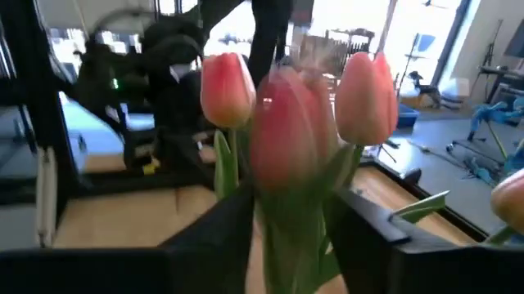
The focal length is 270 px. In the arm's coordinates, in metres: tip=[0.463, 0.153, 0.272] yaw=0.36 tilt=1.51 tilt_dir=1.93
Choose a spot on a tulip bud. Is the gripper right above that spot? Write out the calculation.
Tulip bud: at (293, 137)
Going straight down, the gripper lands at: (293, 192)
Gap right in the image: about -0.003 m
Gap up in the image: about 0.001 m
Image right, in the arm's axes = (cos(yaw), sin(yaw)) = (cos(0.36), sin(0.36)) = (0.936, 0.352)
Image up, in the arm's axes = (-sin(yaw), cos(yaw)) = (-0.352, 0.936)
Move = gap right * image right + gap up * image up = -0.003 * (0.936, 0.352) + 0.001 * (-0.352, 0.936) = (-0.003, 0.000) m
New position = tip + move = (0.463, 0.153) + (-0.003, 0.000) = (0.460, 0.153) m
Distance to move = sqrt((-0.003)^2 + 0.000^2) = 0.003 m
Lined up (within 0.02 m)? 0.003 < 0.02, so yes
